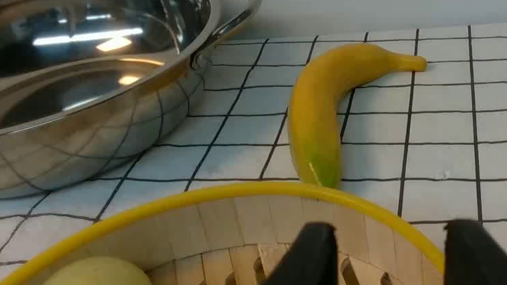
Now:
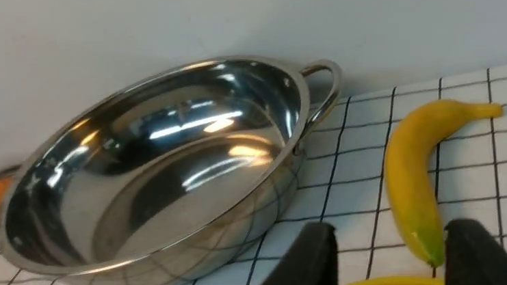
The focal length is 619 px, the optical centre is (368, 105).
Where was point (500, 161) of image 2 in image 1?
[415, 111]
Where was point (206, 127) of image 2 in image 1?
[100, 44]
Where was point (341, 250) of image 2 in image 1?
[225, 178]
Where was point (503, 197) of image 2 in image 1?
[412, 143]
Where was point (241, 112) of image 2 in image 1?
[142, 30]
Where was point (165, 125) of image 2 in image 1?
[54, 33]
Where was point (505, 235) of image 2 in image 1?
[408, 178]
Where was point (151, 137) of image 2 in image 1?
[35, 42]
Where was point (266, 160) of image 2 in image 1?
hidden
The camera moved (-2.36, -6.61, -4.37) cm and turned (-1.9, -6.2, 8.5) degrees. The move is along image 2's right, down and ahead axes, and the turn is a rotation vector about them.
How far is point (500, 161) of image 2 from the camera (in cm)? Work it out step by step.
In image 1: (415, 111)
Lens distortion: small
Corrected for the turn = (415, 111) rotated by (1.9, 6.2, -8.5) degrees = (482, 78)
Parallax in y = 78 - 161 = -83 px
Pixels from centre = 78 - 105 = -27 px
Depth = (focal length × move down - pixels from centre × move ahead) / parallax = (619 × (-6.61) - (-27) × (-4.37)) / (-83) = (-4091.59 - 117.99) / (-83) = -4209.58 / (-83) = 50.7 cm
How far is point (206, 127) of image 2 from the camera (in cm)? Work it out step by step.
In image 1: (100, 44)
Lens distortion: small
Corrected for the turn = (100, 44) rotated by (1.9, 6.2, -8.5) degrees = (168, 60)
Parallax in y = 60 - 127 = -67 px
Pixels from centre = 60 - 105 = -45 px
Depth = (focal length × move down - pixels from centre × move ahead) / parallax = (619 × (-6.61) - (-45) × (-4.37)) / (-67) = (-4091.59 - 196.65) / (-67) = -4288.24 / (-67) = 64.0 cm
